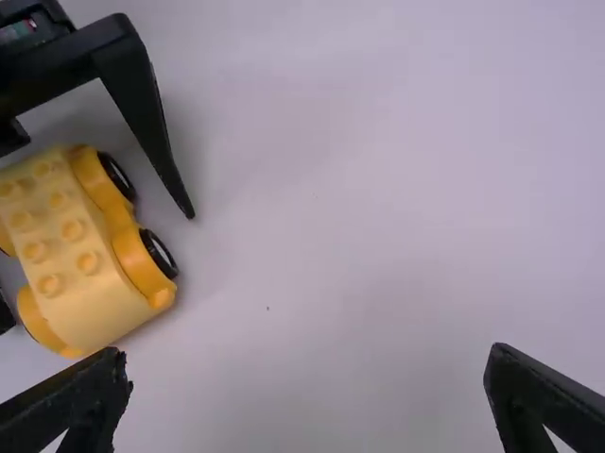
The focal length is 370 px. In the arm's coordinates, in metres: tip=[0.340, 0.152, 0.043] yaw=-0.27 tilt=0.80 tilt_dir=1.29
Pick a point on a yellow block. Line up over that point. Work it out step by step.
Yellow block: at (82, 299)
Where the gripper would land: (305, 365)
Offset right in the image ≈ -0.086 m
Offset up in the image ≈ 0.024 m
Image right, in the arm's axes = (cos(yaw), sin(yaw)) = (cos(-0.27), sin(-0.27)) = (0.964, -0.267)
Image up, in the arm's axes = (-sin(yaw), cos(yaw)) = (0.267, 0.964)
Move = offset right × image right + offset up × image up = -0.086 × (0.964, -0.267) + 0.024 × (0.267, 0.964) = (-0.076, 0.046) m
Goal = tip + move = (0.340, 0.152) + (-0.076, 0.046) = (0.264, 0.198) m
Distance to move = √((-0.076)² + 0.046²) = 0.089 m
Lined up before moving (within 0.02 m)? 0.089 ≥ 0.02, so no
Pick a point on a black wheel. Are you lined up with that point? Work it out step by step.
Black wheel: at (158, 252)
Where the gripper would land: (305, 365)
Offset right in the image ≈ -0.064 m
Offset up in the image ≈ 0.047 m
Image right, in the arm's axes = (cos(yaw), sin(yaw)) = (cos(-0.27), sin(-0.27)) = (0.964, -0.267)
Image up, in the arm's axes = (-sin(yaw), cos(yaw)) = (0.267, 0.964)
Move = offset right × image right + offset up × image up = -0.064 × (0.964, -0.267) + 0.047 × (0.267, 0.964) = (-0.049, 0.062) m
Goal = tip + move = (0.340, 0.152) + (-0.049, 0.062) = (0.291, 0.214) m
Distance to move = √((-0.049)² + 0.062²) = 0.079 m
Lined up (within 0.02 m)? 0.079 ≥ 0.02, so no
